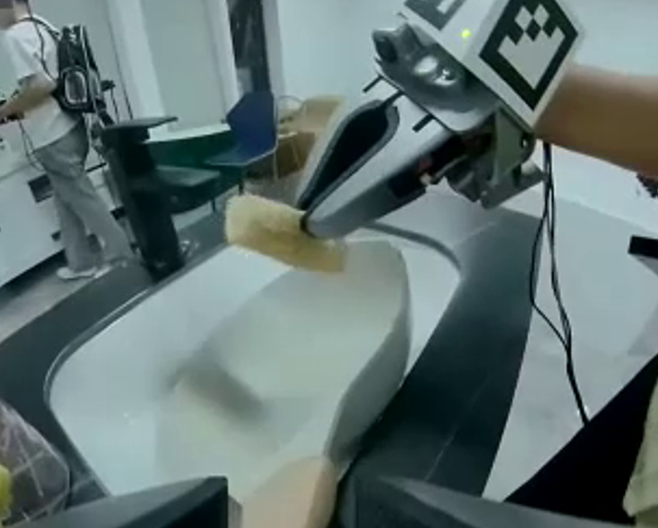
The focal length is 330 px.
**Question:** Between pixel (198, 409) and pixel (146, 72), which is at greater depth?
**Answer:** Pixel (146, 72)

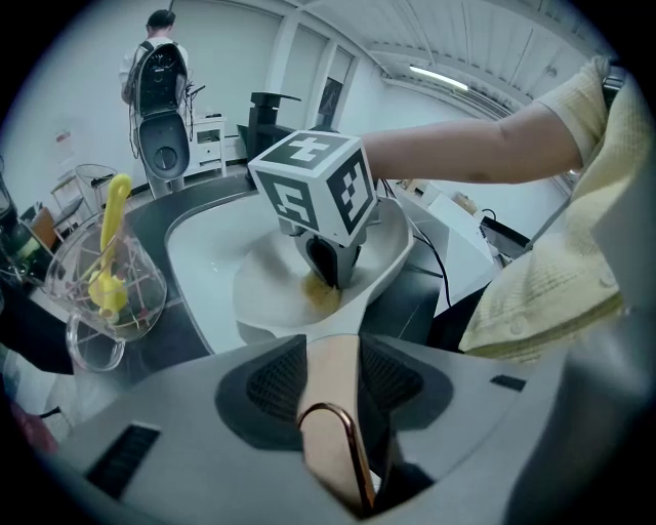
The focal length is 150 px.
**Question:** Between pixel (295, 147) and pixel (297, 215), which is at greater depth?
**Answer:** Pixel (297, 215)

